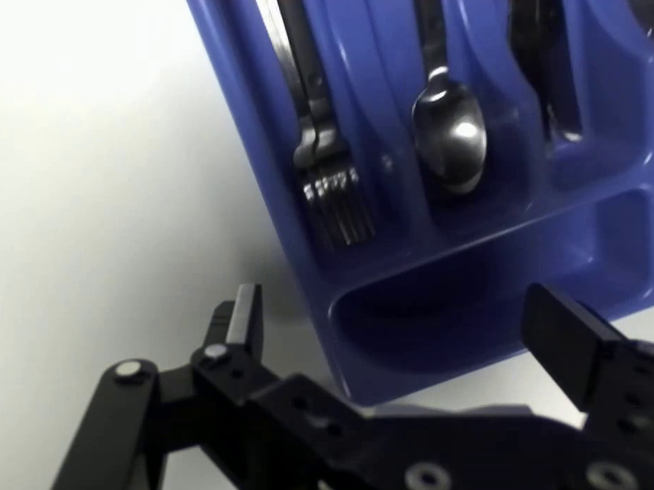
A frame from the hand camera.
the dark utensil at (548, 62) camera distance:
28 cm
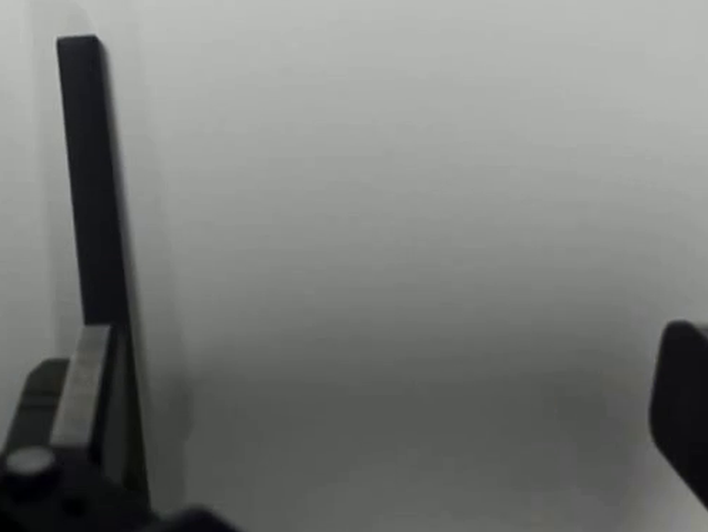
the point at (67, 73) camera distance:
20 cm
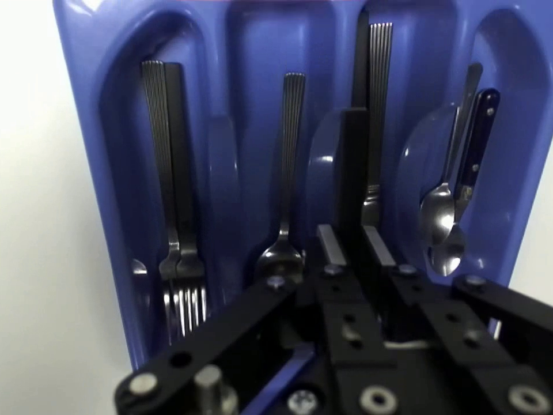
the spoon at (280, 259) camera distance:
29 cm
